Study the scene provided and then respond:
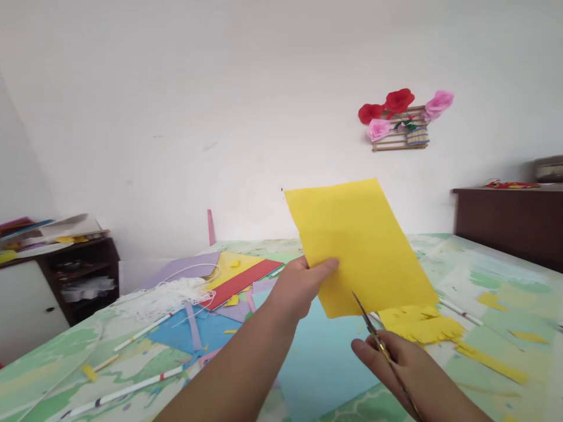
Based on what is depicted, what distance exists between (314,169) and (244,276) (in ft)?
2.573

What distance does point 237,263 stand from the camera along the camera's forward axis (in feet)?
2.340

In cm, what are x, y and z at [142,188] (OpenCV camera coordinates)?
(-84.7, -18.0, 117.4)

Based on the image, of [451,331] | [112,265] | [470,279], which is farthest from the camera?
[112,265]

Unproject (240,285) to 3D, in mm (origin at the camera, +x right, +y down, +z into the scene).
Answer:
(-118, 292, 543)

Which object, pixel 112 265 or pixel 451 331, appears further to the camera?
pixel 112 265

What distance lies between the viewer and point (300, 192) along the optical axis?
0.251 meters

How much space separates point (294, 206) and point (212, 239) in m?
0.988

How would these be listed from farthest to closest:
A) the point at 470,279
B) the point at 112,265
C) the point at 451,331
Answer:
the point at 112,265, the point at 470,279, the point at 451,331

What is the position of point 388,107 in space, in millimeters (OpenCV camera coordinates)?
(442, -563, 740)

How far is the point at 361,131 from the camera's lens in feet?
3.051

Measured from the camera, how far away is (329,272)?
0.742 feet

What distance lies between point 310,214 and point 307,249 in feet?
0.199

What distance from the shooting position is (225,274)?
0.628 metres

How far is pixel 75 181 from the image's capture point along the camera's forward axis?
133.9 centimetres

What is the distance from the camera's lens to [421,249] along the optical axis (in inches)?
27.59

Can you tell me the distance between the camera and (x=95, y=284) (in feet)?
4.693

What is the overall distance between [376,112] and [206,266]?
1073 mm

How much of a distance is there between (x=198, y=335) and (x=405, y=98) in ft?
3.806

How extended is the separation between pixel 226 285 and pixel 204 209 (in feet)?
2.226

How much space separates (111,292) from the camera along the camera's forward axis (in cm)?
140.5

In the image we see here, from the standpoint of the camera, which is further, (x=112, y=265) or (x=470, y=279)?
(x=112, y=265)
